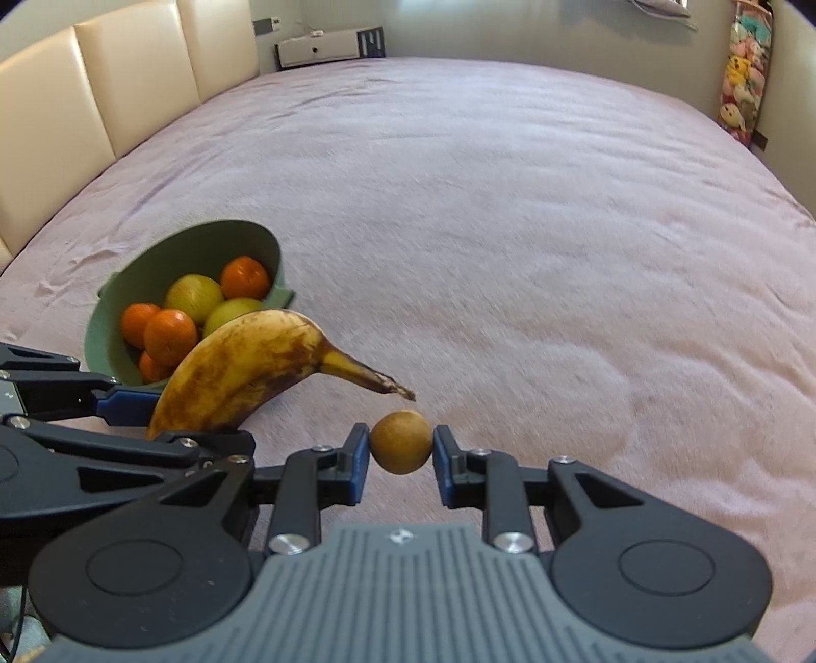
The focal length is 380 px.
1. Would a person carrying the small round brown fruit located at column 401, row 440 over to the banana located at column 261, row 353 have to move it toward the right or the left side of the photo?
left
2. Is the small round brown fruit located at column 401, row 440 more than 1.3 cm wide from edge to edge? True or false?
true
